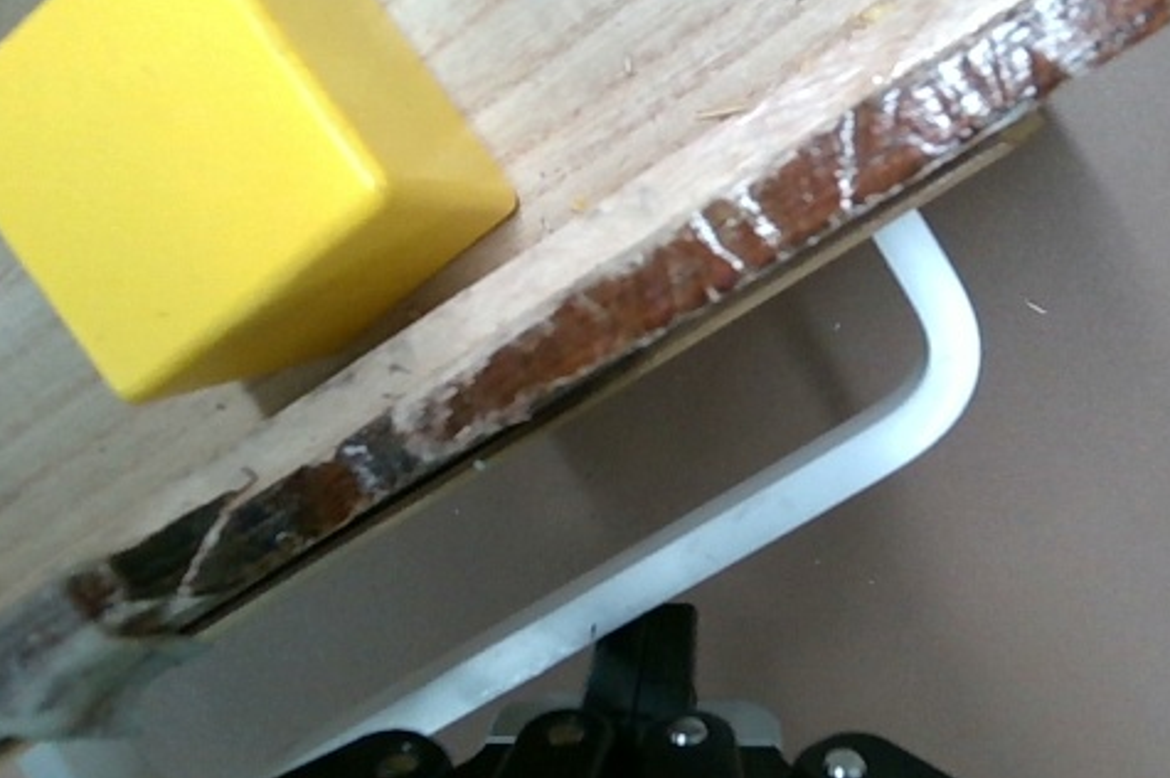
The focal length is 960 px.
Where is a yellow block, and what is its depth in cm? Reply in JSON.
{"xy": [213, 151], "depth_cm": 12.2}
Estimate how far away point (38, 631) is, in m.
0.110
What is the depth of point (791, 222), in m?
0.096
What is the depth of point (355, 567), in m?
0.306
